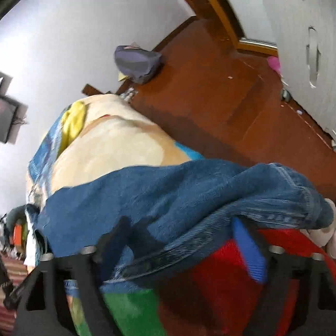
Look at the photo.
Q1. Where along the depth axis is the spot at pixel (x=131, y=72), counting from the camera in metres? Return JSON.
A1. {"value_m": 1.228}

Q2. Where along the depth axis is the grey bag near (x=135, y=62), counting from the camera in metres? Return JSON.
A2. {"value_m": 1.153}

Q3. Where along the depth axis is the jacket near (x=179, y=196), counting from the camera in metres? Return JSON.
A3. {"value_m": 0.125}

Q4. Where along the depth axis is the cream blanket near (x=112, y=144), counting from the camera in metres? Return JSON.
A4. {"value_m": 0.221}

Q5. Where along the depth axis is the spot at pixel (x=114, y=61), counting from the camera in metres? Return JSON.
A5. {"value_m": 1.274}

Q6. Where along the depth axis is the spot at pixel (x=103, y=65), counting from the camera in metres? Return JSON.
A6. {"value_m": 1.232}

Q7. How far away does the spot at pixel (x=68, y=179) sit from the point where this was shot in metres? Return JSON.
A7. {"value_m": 0.215}

